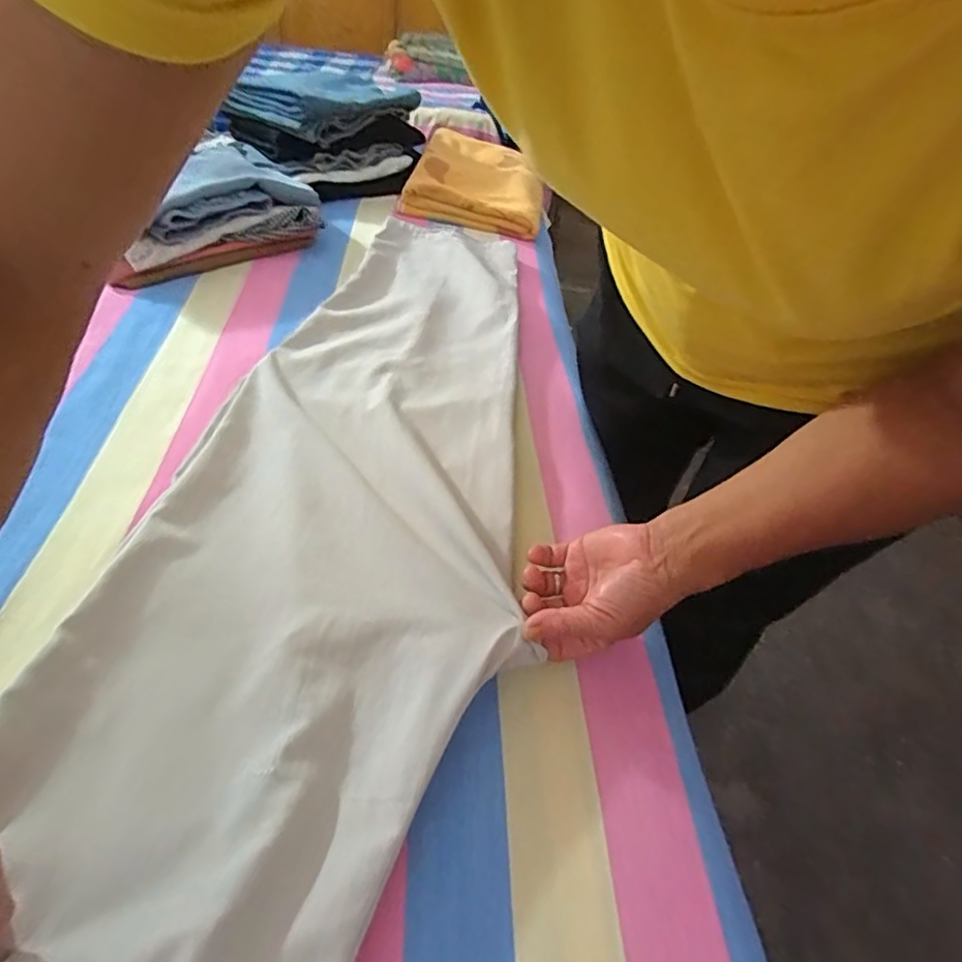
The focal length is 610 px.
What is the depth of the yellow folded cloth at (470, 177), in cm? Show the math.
Edges: (406, 181), (543, 209)
Physical size ~ 23.8 cm
Size in pixels = sqrt((543 - 406)**2 + (209 - 181)**2) = 140 px
Depth = focal length * physical size / size in pixels = 610 * 23.8 / 140 = 103.7 cm
